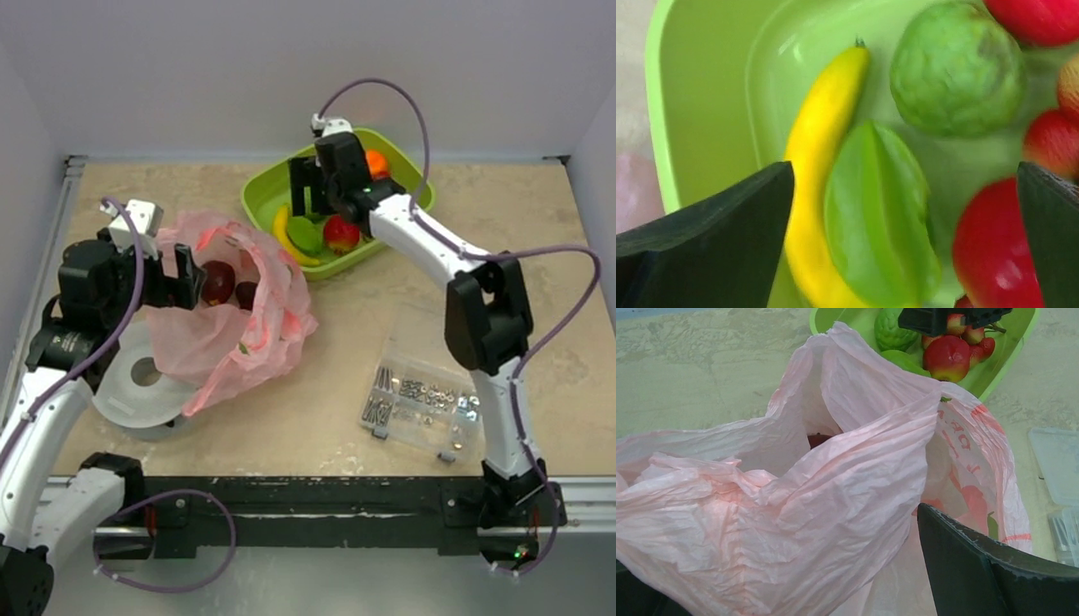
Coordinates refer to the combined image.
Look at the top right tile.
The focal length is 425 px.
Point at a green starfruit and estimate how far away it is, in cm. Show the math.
Pixel: (879, 217)
Edges: (825, 231), (926, 214)
Size in the image = sqrt((926 - 825)**2 + (231 - 214)**2) = 102 px
Physical size ~ 5.2 cm
Distance from the camera = focal length * physical size / size in the image = 425 * 5.2 / 102 = 21.7 cm
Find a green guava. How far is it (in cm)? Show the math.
Pixel: (957, 67)
Edges: (889, 69), (1026, 69)
Size in the image = 1026 - 889 = 137 px
Physical size ~ 6.6 cm
Distance from the camera = focal length * physical size / size in the image = 425 * 6.6 / 137 = 20.5 cm
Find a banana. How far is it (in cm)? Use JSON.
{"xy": [817, 143], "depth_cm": 23.1}
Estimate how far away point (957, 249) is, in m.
0.207
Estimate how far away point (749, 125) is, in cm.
25.8
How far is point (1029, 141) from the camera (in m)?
0.222
